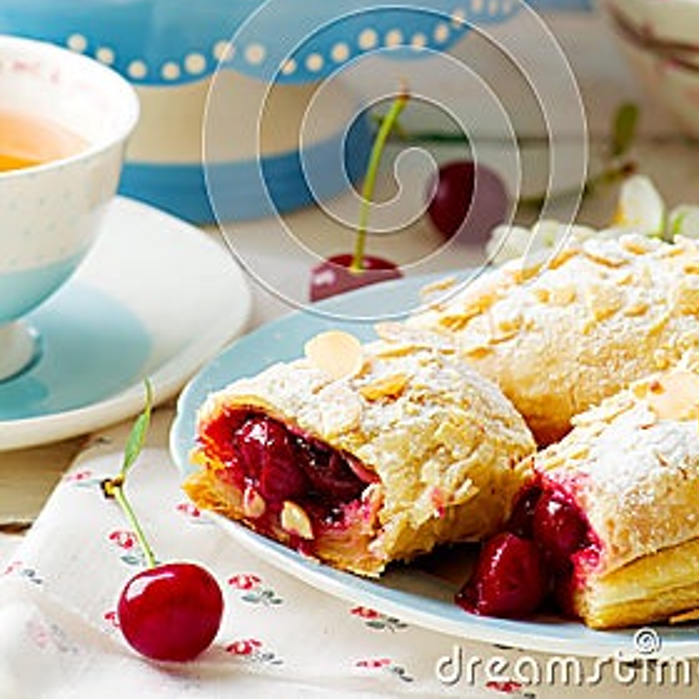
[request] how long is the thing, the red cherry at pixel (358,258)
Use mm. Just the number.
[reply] 48
